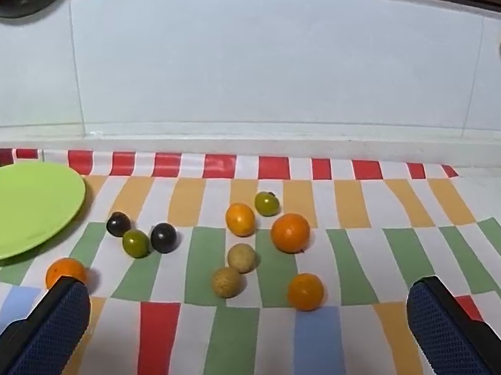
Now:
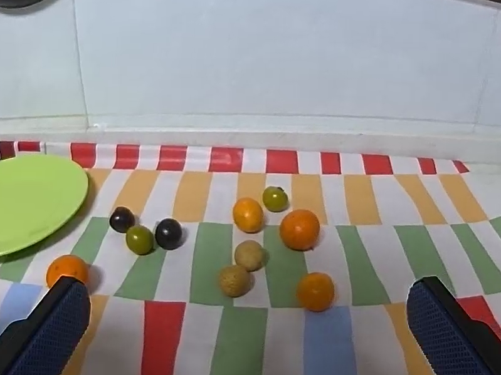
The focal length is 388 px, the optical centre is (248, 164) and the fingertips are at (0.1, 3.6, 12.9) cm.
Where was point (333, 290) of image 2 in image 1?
[322, 290]
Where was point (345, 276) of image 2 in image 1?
[335, 277]
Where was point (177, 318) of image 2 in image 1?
[172, 318]
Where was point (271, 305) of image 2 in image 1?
[263, 305]
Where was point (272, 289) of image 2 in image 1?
[263, 290]
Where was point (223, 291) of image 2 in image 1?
[216, 292]
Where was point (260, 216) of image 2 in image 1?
[252, 220]
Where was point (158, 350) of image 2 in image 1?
[154, 348]
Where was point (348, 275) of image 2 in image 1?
[338, 276]
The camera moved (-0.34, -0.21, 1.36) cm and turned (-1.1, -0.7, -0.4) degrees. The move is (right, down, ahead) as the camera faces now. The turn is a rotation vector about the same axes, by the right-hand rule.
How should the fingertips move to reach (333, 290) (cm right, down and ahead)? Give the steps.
Match in image 1: (322, 290)
Lens distortion: small
With the camera's turn undone = (322, 290) rotated by (1.1, 0.7, 0.4) degrees = (326, 283)
Shift in x = 326 - 333 = -7 px, too small to triangulate
Estimated depth ≈ 30.5 cm
Right of the camera ≈ 7.0 cm
Down from the camera ≈ 10.5 cm
From the fingertips = (right, down, depth) - fingertips = (7.0, 10.5, 30.5) - (0.1, 3.6, 12.9) = (6.9, 6.9, 17.6) cm
Would the fingertips close on that exact spot? no
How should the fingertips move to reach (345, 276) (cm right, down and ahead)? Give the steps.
Match in image 1: (335, 277)
Lens distortion: small
With the camera's turn undone = (335, 277) rotated by (1.1, 0.7, 0.4) degrees = (339, 270)
Shift in x = 339 - 345 = -6 px, too small to triangulate
Estimated depth ≈ 34.6 cm
Right of the camera ≈ 9.1 cm
Down from the camera ≈ 10.6 cm
From the fingertips = (right, down, depth) - fingertips = (9.1, 10.6, 34.6) - (0.1, 3.6, 12.9) = (9.0, 7.0, 21.7) cm
Would the fingertips close on that exact spot? no
